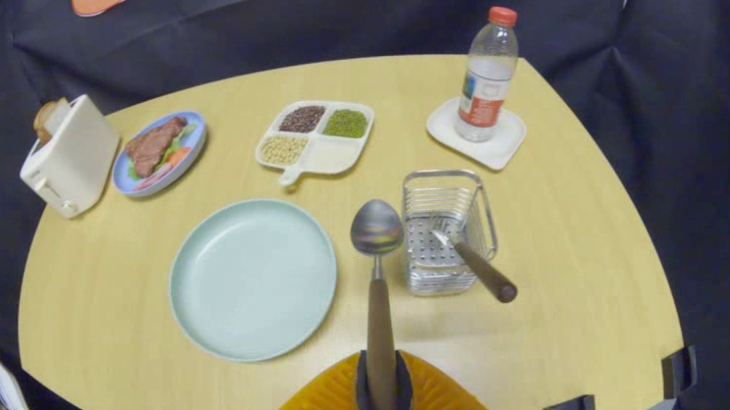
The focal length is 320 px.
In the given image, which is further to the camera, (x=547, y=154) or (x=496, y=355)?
(x=547, y=154)

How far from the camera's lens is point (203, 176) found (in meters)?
0.451

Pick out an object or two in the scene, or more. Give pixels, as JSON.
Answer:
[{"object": "wire cutlery holder", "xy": [428, 240]}, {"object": "spoon", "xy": [378, 288]}]

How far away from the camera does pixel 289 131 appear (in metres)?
0.468

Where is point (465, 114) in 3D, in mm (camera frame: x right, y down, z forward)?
(132, -141, 395)

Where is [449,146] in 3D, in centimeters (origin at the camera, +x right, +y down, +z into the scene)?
(11.8, -9.5, 42.8)

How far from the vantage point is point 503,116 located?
445 mm

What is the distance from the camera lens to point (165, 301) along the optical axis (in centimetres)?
32.0

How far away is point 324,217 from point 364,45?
0.543 m

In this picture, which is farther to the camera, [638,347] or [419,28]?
[419,28]

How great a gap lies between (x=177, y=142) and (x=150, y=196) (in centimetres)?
12.2

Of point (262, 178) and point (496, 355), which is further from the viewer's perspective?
point (262, 178)

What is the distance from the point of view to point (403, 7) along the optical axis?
58.2 cm

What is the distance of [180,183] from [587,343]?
1.972ft

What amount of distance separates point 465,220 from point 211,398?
353mm

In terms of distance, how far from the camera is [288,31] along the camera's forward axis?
2.029ft

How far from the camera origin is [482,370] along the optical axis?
243 mm

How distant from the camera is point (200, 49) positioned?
2.019ft
